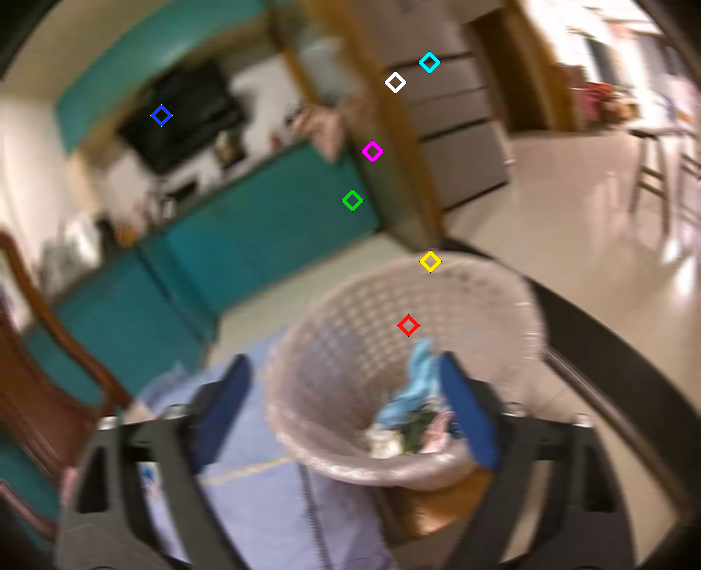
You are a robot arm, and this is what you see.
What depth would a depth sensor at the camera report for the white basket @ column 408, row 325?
That's 0.38 meters.
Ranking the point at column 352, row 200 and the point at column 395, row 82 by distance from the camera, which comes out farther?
The point at column 352, row 200, by depth.
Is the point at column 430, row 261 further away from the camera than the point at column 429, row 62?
no
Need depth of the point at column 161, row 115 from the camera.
Somewhere near 1.28 meters.
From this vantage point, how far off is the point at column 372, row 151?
The camera is 1.17 meters from the point at column 372, row 151.
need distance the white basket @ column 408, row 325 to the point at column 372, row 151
Somewhere around 1.05 meters.
